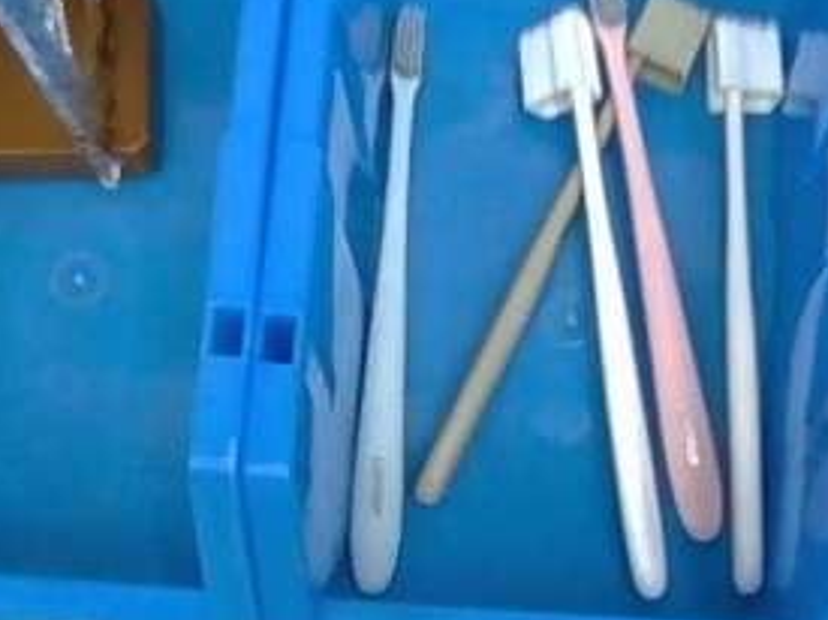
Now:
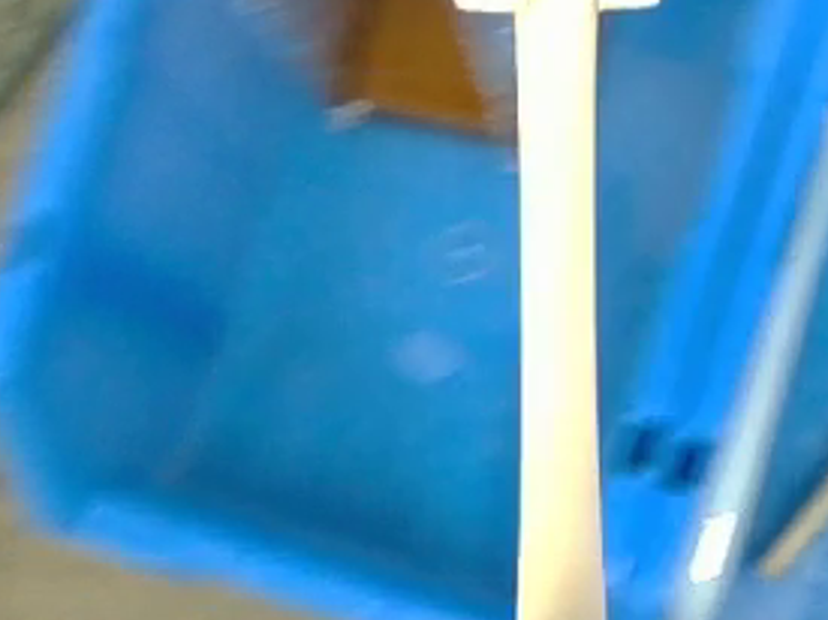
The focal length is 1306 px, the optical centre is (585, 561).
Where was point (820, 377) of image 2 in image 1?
[432, 316]
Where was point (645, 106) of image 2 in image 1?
[219, 112]
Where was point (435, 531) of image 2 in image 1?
[108, 543]
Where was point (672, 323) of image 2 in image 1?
[231, 214]
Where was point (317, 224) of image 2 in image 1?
out of view
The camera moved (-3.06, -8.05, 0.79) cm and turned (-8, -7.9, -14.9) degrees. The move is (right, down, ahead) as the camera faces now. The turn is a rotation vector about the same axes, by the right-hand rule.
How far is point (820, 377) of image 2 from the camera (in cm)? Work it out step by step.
In image 1: (432, 316)
Lens distortion: small
Without the rotation = (432, 316) rotated by (8, 7.9, 14.9) degrees = (703, 115)
Disparity in y = 115 - 377 = -262 px
Pixels from centre = 115 - 561 = -446 px
Depth = (focal length * move down - pixels from centre * move ahead) / disparity = (1306 * (-8.05) - (-446) * 0.79) / (-262) = (-10513.3 - (-352.34)) / (-262) = -10160.96 / (-262) = 38.8 cm
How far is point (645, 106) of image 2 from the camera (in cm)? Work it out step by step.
In image 1: (219, 112)
Lens distortion: small
Without the rotation = (219, 112) rotated by (8, 7.9, 14.9) degrees = (544, -150)
Disparity in y = -150 - 106 = -256 px
Pixels from centre = -150 - 561 = -711 px
Depth = (focal length * move down - pixels from centre * move ahead) / disparity = (1306 * (-8.05) - (-711) * 0.79) / (-256) = (-10513.3 - (-561.69)) / (-256) = -9951.61 / (-256) = 38.9 cm
